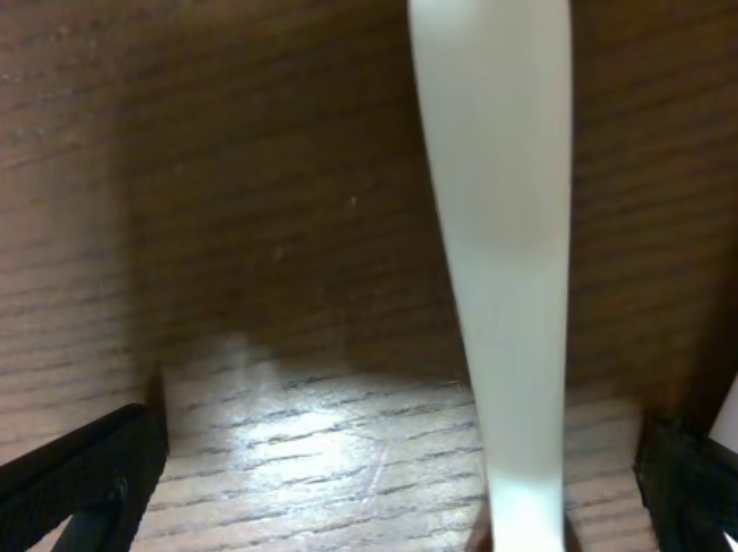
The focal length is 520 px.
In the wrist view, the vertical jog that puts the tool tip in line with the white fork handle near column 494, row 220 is 4 centimeters up.
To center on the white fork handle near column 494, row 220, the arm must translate right.
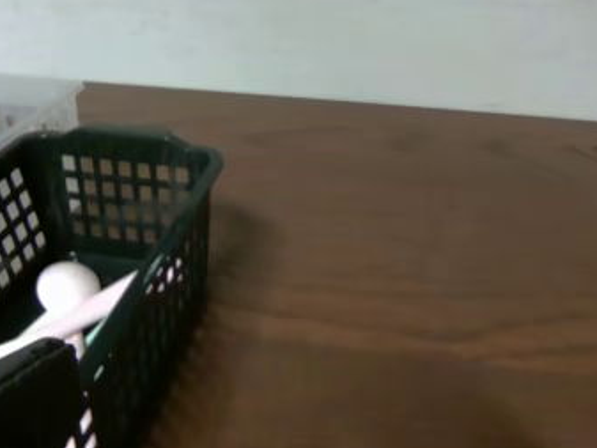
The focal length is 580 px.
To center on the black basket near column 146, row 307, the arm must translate left.
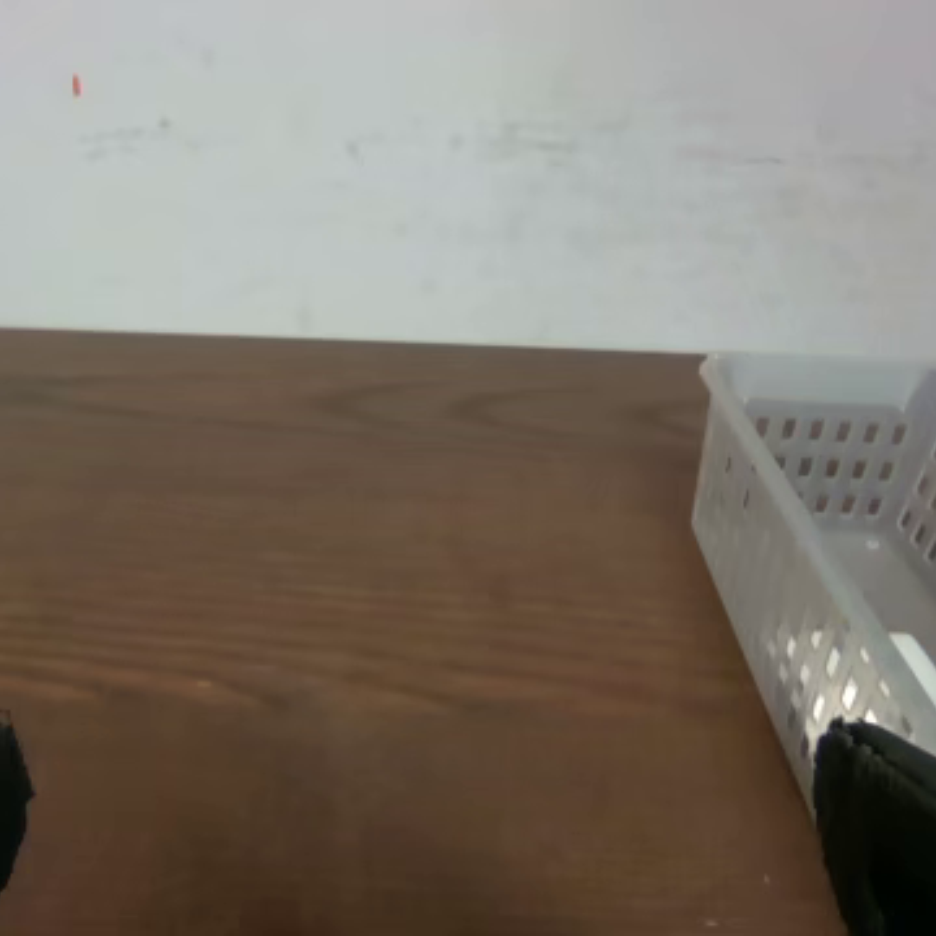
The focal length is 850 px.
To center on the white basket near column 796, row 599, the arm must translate right.
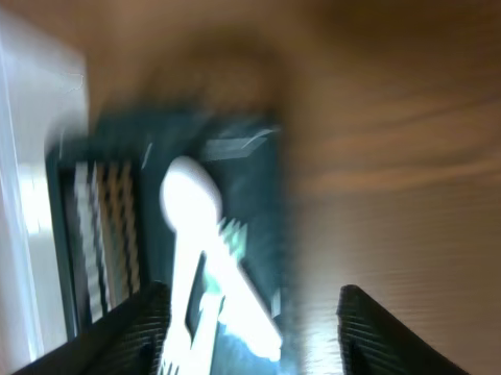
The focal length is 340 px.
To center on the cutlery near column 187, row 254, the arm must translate left.
